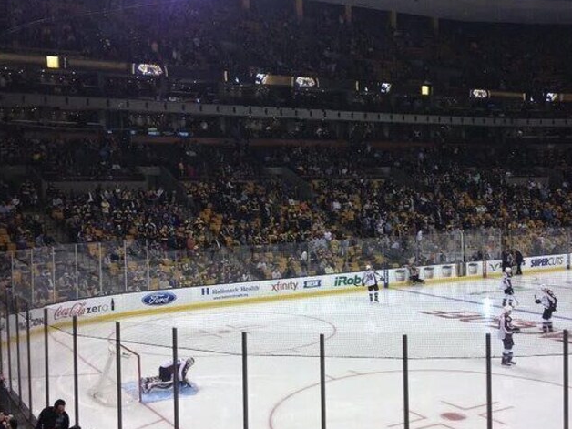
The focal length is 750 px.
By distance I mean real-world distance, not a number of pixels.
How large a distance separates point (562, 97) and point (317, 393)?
38.6 metres

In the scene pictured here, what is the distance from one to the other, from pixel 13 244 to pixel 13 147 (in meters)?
6.04

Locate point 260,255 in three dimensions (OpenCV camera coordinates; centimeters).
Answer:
(-73, 115, 2099)

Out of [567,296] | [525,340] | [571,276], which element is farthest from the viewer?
[571,276]

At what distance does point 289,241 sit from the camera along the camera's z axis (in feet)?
79.7

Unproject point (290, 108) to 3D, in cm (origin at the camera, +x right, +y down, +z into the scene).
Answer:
(19, -491, 3463)

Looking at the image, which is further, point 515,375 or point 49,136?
point 49,136

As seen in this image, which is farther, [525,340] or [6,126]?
[6,126]

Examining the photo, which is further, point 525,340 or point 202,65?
point 202,65

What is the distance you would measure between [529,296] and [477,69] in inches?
967

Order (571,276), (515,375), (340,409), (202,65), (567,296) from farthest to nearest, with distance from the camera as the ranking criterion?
(202,65) → (571,276) → (567,296) → (515,375) → (340,409)

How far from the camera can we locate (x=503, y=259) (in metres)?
26.2

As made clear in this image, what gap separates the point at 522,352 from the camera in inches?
553

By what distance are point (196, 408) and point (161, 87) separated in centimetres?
2202

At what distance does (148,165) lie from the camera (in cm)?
2843

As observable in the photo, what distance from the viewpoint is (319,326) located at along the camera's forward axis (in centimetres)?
1685

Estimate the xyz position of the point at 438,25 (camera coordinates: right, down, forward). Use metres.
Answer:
(9.29, -11.53, 45.26)

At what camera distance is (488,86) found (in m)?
42.3

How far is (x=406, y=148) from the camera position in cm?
3977

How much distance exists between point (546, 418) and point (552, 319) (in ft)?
25.2

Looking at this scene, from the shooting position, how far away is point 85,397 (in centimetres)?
1012

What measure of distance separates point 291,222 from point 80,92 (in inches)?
374

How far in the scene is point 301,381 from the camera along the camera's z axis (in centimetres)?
1179
